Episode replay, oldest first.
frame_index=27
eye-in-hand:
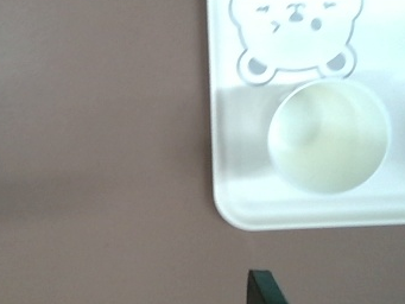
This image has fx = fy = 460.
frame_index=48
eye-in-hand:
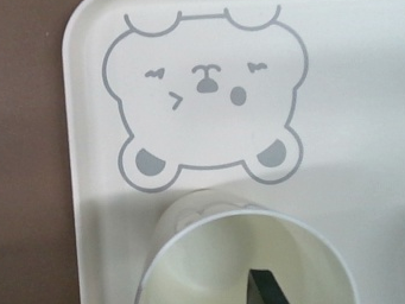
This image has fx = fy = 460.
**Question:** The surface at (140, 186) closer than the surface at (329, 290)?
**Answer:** no

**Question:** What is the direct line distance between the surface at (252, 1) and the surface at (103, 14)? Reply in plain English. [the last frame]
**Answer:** The distance of the surface at (252, 1) from the surface at (103, 14) is about 7.5cm.

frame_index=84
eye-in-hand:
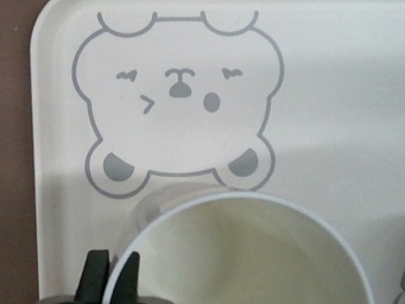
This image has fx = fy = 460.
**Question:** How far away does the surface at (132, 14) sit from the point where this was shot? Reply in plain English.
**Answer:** In camera coordinates, the surface at (132, 14) has a depth of 21.5cm.

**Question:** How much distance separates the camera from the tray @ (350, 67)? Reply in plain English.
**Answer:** Measured from the camera, the tray @ (350, 67) is 24.0cm away.

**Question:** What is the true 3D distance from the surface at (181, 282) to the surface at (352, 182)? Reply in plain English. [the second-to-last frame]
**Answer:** The surface at (352, 182) lies at a distance from the surface at (181, 282) of about 10.2cm.

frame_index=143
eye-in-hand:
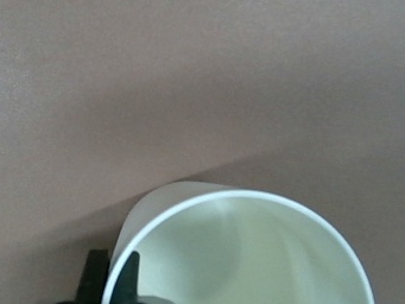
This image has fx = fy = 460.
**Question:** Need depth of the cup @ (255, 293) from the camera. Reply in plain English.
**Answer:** In camera coordinates, the cup @ (255, 293) has a depth of 20.1cm.

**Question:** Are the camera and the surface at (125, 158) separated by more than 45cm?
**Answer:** no

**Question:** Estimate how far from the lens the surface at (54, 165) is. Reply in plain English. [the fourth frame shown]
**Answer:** In camera coordinates, the surface at (54, 165) has a depth of 19.2cm.

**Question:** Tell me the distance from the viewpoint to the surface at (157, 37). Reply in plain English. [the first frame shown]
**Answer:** The distance from the camera to the surface at (157, 37) is 36.2cm.

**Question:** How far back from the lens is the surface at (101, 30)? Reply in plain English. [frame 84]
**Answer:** The surface at (101, 30) sits 21.3cm from the camera.

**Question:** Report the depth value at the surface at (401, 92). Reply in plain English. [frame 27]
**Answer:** Measured from the camera, the surface at (401, 92) is 38.7cm away.

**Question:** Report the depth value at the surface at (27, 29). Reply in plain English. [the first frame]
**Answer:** The surface at (27, 29) sits 35.1cm from the camera.

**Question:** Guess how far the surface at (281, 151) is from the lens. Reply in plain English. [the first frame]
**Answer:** From where the picture was taken, the surface at (281, 151) is about 38.9cm away.

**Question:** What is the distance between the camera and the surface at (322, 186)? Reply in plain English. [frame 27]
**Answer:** The surface at (322, 186) has a depth from the camera of 38.9cm.

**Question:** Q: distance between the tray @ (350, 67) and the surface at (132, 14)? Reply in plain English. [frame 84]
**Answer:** The distance separating the tray @ (350, 67) and the surface at (132, 14) is roughly 11.3cm.

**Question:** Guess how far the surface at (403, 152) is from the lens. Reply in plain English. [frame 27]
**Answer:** From where the picture was taken, the surface at (403, 152) is about 39.8cm away.

